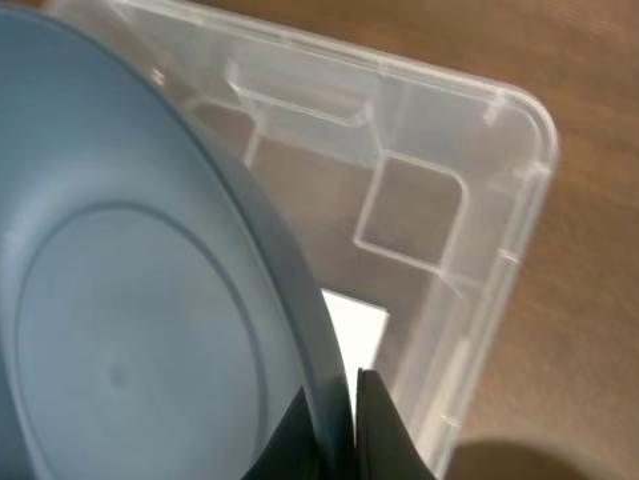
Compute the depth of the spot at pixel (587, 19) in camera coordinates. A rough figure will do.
It's about 32 cm away.

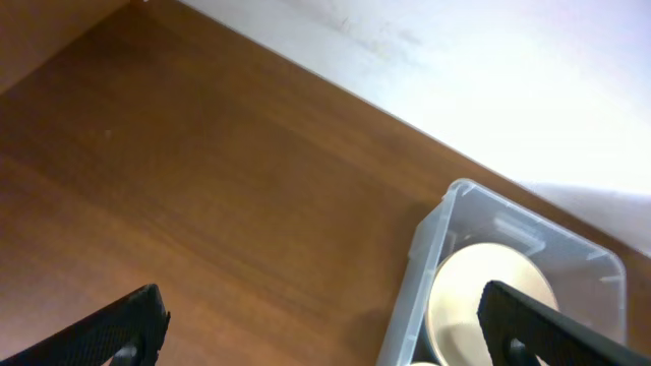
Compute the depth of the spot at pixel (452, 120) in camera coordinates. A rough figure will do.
It's about 62 cm away.

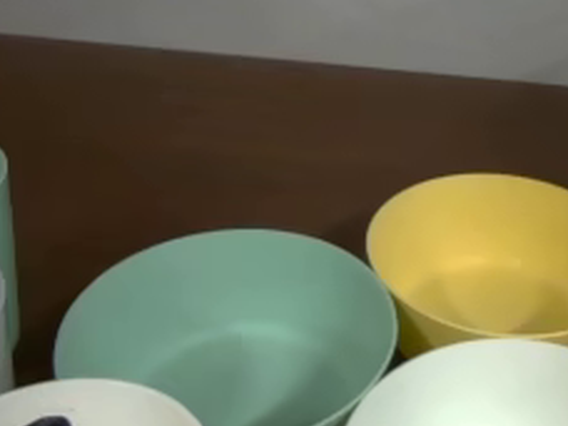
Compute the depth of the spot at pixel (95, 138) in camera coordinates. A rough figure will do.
It's about 54 cm away.

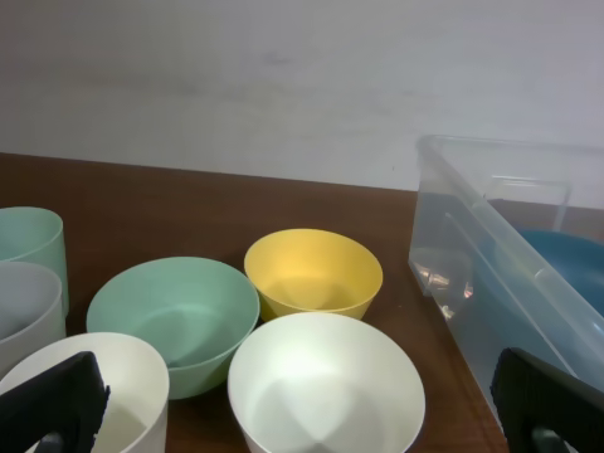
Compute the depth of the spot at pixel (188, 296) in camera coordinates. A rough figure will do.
It's about 35 cm away.

